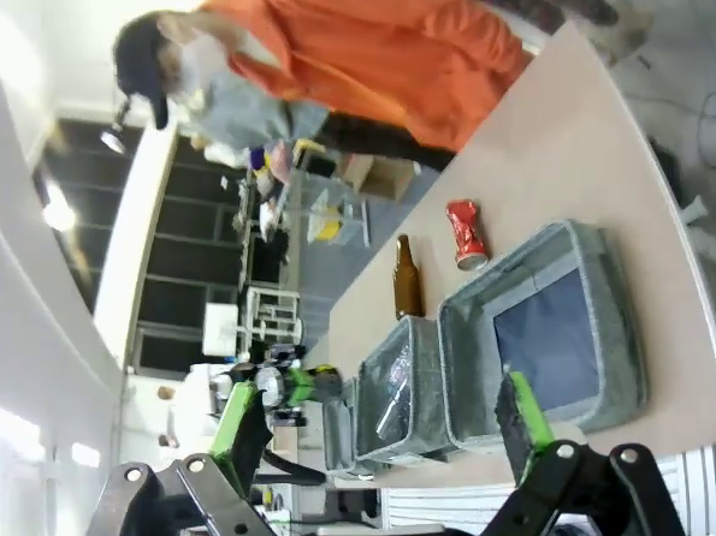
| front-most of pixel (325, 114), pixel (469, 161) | pixel (469, 161) |
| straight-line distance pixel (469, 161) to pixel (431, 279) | 0.246 metres |
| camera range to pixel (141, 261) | 5.525 metres |
